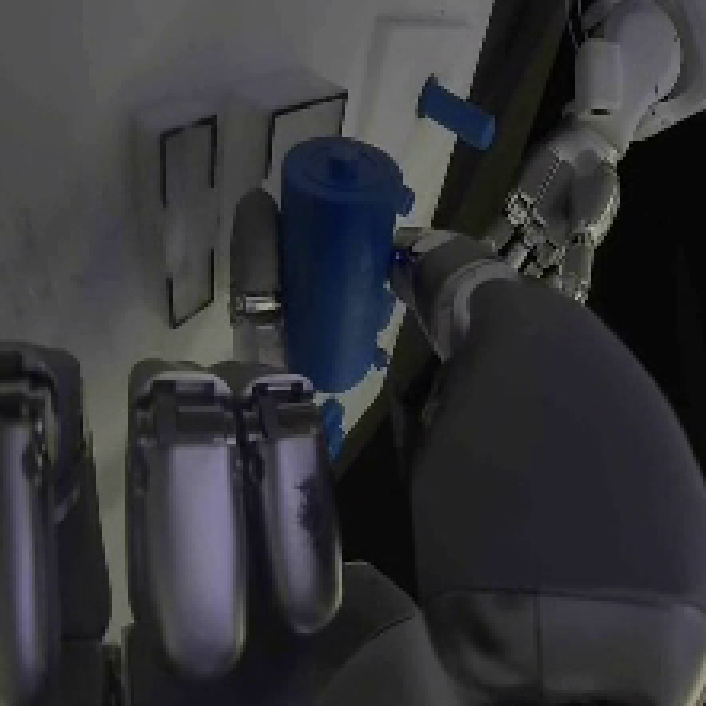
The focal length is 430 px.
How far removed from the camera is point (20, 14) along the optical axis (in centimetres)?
6.3

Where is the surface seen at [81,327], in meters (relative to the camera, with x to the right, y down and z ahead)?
(-0.082, -0.005, 0.116)

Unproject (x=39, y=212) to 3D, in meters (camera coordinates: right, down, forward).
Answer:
(-0.078, -0.027, 0.089)

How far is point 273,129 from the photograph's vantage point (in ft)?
0.413

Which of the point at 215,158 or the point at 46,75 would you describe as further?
the point at 215,158

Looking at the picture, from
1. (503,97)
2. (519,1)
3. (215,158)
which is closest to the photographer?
(215,158)

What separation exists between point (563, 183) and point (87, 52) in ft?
1.165

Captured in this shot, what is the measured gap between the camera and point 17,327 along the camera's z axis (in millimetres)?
96

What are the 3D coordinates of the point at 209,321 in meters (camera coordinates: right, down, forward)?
(-0.059, -0.010, 0.172)

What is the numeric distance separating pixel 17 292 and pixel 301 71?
114 mm

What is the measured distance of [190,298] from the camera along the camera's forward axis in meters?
0.140

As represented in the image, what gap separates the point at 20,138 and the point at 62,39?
0.021 meters

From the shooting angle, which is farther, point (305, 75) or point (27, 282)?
point (305, 75)

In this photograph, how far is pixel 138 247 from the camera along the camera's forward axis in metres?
0.122

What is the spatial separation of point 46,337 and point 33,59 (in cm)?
6.2

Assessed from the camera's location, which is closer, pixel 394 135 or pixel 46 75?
pixel 46 75

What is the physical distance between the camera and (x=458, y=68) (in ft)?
0.853

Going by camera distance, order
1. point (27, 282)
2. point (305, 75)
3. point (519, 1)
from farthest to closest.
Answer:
point (519, 1) → point (305, 75) → point (27, 282)

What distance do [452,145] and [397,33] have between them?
0.159 m

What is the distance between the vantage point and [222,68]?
11.7 cm

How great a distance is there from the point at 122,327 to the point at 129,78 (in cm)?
6.5

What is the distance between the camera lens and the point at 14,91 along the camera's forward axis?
0.070 meters

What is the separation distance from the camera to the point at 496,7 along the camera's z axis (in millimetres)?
284
